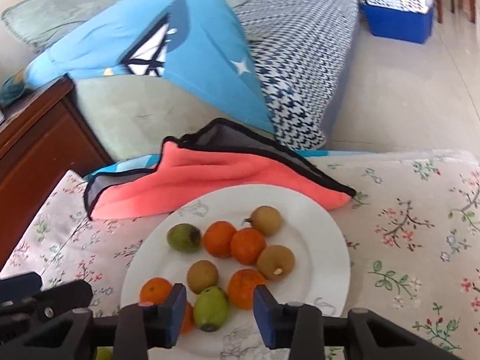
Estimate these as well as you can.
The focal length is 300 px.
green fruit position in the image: 211,308
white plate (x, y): 325,232
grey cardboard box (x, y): Not visible
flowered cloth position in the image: 421,232
